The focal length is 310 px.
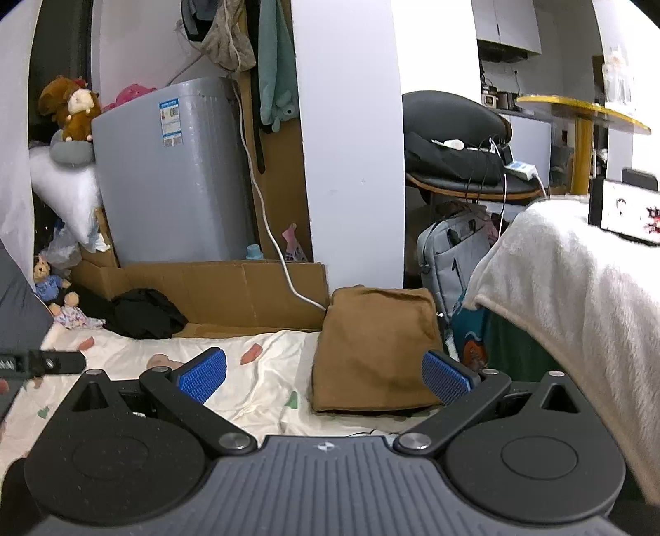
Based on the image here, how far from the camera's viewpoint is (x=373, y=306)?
29.22 inches

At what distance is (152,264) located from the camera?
904mm

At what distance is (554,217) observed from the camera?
333mm

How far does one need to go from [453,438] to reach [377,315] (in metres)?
0.660

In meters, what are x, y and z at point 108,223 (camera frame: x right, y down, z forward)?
(-0.813, -0.208, 0.900)

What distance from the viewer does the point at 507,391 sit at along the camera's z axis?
0.250 feet

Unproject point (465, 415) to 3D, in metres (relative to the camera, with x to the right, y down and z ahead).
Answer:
(0.034, 0.034, 0.065)

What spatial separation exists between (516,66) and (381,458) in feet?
11.901

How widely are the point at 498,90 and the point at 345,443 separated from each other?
332.4 cm

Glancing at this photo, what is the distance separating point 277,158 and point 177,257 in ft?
1.549

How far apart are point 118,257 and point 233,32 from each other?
0.907m

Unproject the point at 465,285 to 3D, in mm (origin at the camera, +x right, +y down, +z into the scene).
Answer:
(401, 17, 831)

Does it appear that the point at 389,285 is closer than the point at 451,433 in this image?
No

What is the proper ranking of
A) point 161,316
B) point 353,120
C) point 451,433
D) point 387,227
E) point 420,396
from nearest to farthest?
point 451,433
point 420,396
point 353,120
point 387,227
point 161,316

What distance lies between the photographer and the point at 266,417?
0.610 meters

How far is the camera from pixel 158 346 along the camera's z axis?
0.838m

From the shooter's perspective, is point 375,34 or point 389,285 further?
point 389,285

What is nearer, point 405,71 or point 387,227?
point 387,227

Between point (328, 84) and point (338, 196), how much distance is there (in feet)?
0.919

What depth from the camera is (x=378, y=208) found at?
74.3 cm

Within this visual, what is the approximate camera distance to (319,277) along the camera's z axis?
2.700 ft

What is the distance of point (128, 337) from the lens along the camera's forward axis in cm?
86.4

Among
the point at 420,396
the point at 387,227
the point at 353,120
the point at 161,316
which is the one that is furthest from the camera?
the point at 161,316
